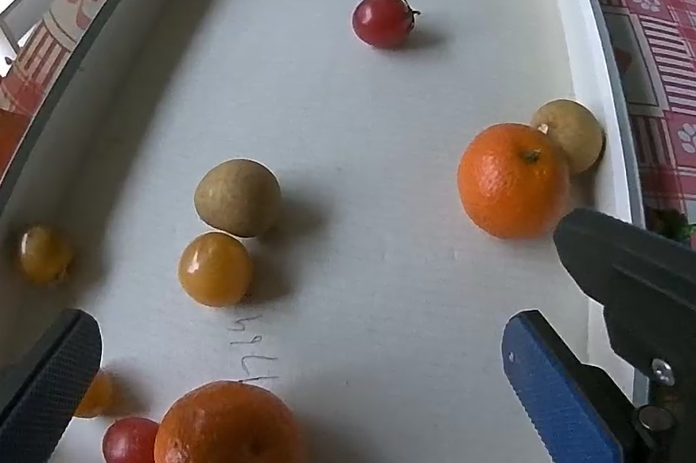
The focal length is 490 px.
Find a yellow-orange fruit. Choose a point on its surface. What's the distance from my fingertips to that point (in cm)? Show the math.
Where the fingertips would meet: pixel (300, 301), depth ≈ 13.1 cm
Yellow-orange fruit: pixel (215, 268), depth ≈ 14.3 cm
Forward = object depth − fingertip depth = 14.3 − 13.1 = 1.2 cm
Right of the fingertips ≈ -2.5 cm
Down from the fingertips ≈ -0.7 cm
Total distance = √(forward² + right² + down²) = √(1.2² + (-2.5)² + (-0.7)²) = 2.9 cm
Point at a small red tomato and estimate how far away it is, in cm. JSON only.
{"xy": [131, 450], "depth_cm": 11.6}
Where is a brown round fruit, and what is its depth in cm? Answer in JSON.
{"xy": [237, 196], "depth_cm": 15.2}
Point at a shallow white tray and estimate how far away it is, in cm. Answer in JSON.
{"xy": [591, 28], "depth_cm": 16.8}
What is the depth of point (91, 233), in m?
0.177
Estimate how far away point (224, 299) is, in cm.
14.5
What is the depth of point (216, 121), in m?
0.197
